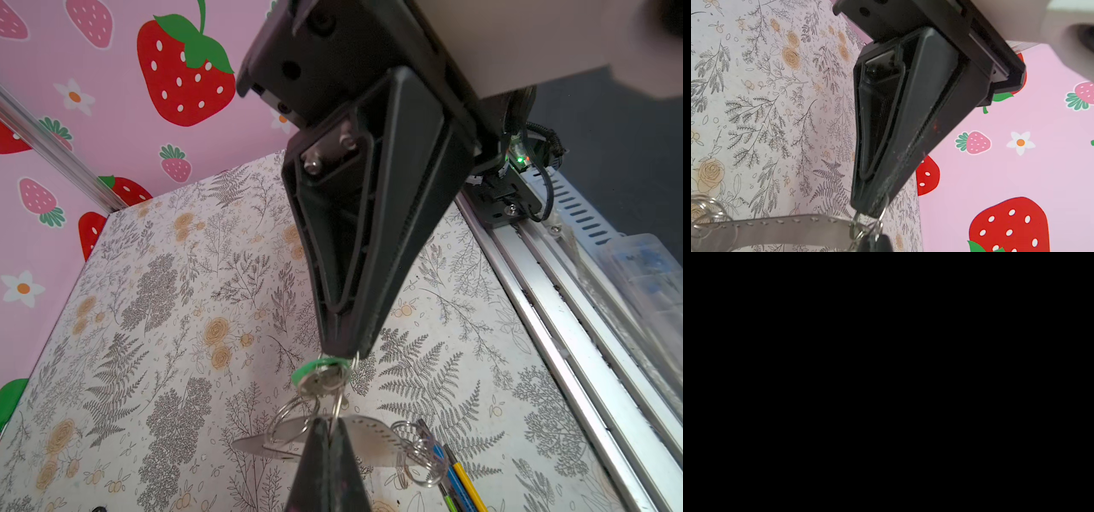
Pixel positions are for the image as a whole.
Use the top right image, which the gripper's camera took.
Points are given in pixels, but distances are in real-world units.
how far between the point at (705, 12) and the point at (792, 97)
No need to be exact.
16 centimetres.

Which has the larger depth value, the point at (703, 22) or the point at (792, 97)?
The point at (792, 97).

The point at (927, 184) — depth? No need to be exact.
77 centimetres.

What is the distance between the camera and the point at (1014, 102)? No need to be exact.
76 centimetres.

How far apart, point to point, are the point at (860, 126) and the point at (703, 22)? No need to be exact.
29 centimetres.

What is the distance between the point at (1014, 102) and the point at (861, 67), measured point to point? No need to be exact.
70 centimetres.

Who's closer to the camera, the point at (861, 67) or the point at (705, 12)?
The point at (861, 67).

the depth at the point at (860, 126)? No need to be exact.
14 centimetres.

